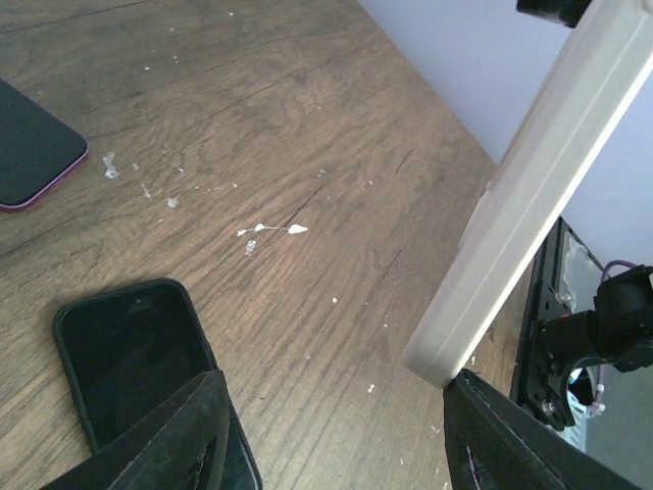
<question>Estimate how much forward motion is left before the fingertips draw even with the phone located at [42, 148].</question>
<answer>Still 18.0 cm.</answer>
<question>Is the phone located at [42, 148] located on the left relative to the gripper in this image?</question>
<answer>yep</answer>
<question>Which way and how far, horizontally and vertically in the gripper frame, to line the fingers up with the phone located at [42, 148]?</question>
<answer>Move the gripper 18.2 cm left and 2.4 cm up.</answer>
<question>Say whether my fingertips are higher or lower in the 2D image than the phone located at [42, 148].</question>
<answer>The fingertips are lower in the 2D image.</answer>
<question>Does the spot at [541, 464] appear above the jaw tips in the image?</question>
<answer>Nope.</answer>
